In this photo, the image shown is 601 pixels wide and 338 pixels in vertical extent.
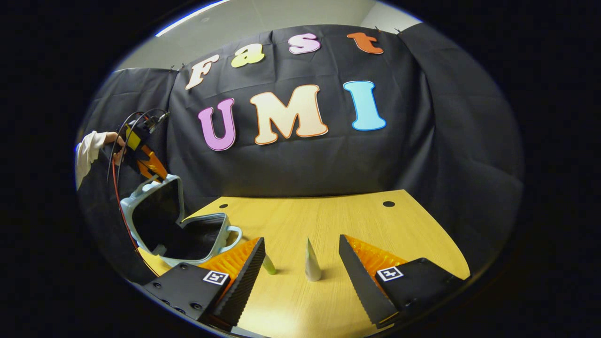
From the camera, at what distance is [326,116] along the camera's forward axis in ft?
2.229

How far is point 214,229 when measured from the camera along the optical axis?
52.6 centimetres

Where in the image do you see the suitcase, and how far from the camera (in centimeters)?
(181, 232), 42.0 centimeters

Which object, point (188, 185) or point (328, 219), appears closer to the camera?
point (328, 219)

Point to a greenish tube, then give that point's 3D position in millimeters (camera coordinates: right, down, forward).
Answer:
(269, 265), at (-78, 261, 304)

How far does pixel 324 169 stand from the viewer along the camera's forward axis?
2.460 feet

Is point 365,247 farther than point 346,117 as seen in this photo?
No

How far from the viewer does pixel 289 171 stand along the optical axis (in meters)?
0.785

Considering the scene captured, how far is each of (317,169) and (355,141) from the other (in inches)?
9.74

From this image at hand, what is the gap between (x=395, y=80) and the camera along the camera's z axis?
528 millimetres

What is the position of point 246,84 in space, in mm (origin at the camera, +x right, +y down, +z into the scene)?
(-318, -594, 694)

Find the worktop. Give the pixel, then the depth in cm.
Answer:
(356,225), 51.3 cm

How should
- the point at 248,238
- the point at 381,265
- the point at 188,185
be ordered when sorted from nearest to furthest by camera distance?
the point at 381,265
the point at 248,238
the point at 188,185

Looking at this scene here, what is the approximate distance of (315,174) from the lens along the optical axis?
0.767 m

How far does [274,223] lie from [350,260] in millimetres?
535

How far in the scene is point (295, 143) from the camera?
73.8 cm

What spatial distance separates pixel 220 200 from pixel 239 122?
0.568m

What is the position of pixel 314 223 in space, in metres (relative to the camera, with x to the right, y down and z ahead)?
(0.057, 0.226, 0.574)

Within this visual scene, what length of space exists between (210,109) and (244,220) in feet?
2.520

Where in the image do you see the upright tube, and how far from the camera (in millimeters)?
(312, 260), 239 millimeters

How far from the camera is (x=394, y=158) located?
2.166 ft
